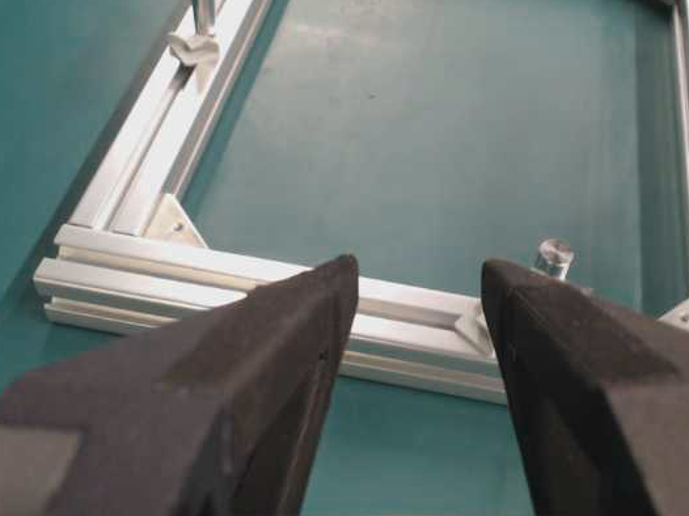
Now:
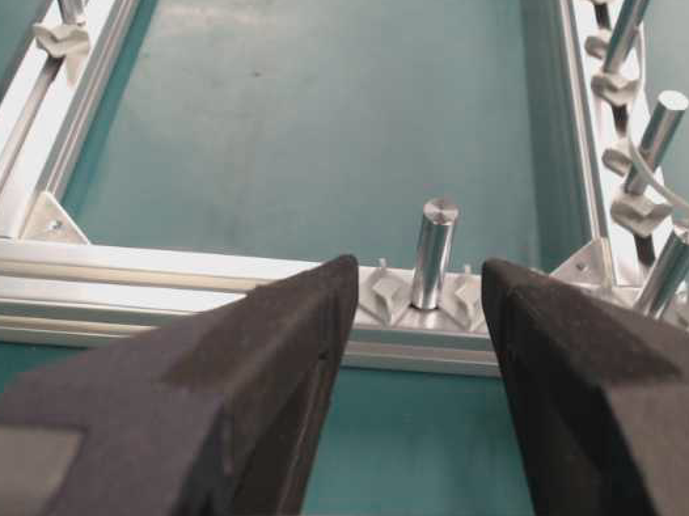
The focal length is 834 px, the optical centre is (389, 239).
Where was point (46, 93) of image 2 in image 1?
[175, 99]
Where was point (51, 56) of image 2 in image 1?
[183, 65]
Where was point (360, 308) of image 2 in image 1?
[458, 335]
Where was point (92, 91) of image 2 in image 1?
[216, 100]
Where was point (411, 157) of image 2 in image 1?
[518, 192]
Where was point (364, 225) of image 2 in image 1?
[468, 255]
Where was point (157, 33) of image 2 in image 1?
[280, 49]
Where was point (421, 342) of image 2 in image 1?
hidden
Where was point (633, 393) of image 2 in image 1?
on the gripper
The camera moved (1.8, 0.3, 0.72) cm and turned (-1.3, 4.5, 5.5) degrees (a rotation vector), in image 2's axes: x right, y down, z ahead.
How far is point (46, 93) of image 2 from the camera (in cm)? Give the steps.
Same point in image 1: (175, 99)
Lens distortion: small
Without the rotation = (175, 99) rotated by (1.3, -4.5, -5.5) degrees = (89, 101)
Shift in x = 89 - 46 = 43 px
Pixels from centre = 89 - 389 = -300 px
Depth = (focal length * move right - pixels from centre * move ahead) / shift = (834 * 1.8 - (-300) * 0.72) / 43 = (1501.2 - (-216)) / 43 = 1717.2 / 43 = 39.9 cm
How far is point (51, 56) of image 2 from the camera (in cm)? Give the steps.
Same point in image 1: (183, 65)
Lens distortion: small
Without the rotation = (183, 65) rotated by (1.3, -4.5, -5.5) degrees = (94, 65)
Shift in x = 94 - 51 = 43 px
Pixels from centre = 94 - 389 = -295 px
Depth = (focal length * move right - pixels from centre * move ahead) / shift = (834 * 1.8 - (-295) * 0.72) / 43 = (1501.2 - (-212.4)) / 43 = 1713.6 / 43 = 39.9 cm
